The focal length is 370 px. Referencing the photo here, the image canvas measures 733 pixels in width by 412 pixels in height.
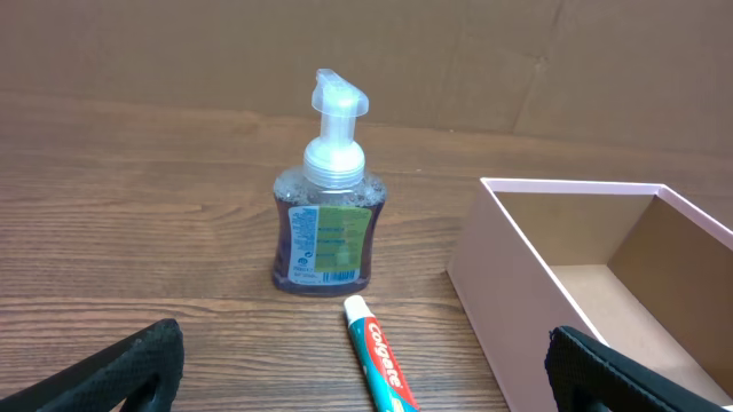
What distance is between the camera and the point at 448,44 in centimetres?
55.6

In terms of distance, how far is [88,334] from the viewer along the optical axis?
252mm

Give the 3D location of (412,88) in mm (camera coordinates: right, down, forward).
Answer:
(71, -189, 591)

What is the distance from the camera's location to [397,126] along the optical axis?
62.1 centimetres

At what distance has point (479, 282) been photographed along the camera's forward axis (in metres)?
0.296

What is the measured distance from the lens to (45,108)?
50.4 centimetres

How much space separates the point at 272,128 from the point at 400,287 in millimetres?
337

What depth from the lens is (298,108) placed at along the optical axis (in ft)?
1.932

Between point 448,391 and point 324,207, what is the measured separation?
154 mm

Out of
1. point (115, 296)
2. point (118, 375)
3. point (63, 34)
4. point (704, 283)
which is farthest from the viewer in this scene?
point (63, 34)

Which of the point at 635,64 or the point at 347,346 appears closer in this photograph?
the point at 347,346

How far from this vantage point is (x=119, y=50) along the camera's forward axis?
50.9 centimetres

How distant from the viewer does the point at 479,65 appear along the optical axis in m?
0.581

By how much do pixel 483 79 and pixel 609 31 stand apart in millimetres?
203

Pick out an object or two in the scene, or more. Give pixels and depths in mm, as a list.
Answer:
- toothpaste tube (380, 369): 244 mm
- soap bottle (326, 218): 254 mm

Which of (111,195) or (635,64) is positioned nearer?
(111,195)

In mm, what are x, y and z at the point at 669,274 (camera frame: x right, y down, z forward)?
(268, 60, 328)

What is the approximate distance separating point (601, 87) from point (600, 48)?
0.069 meters
